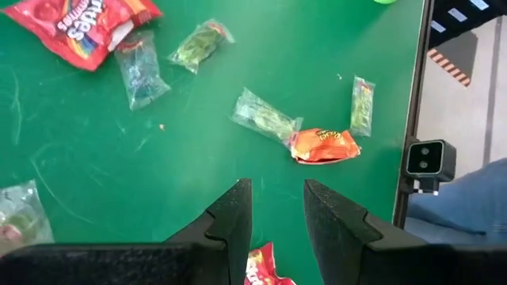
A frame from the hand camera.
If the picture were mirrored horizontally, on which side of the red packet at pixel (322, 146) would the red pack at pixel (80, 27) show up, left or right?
right
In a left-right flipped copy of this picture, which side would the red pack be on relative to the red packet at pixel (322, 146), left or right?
right
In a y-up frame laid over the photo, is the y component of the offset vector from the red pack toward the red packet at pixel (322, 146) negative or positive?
negative
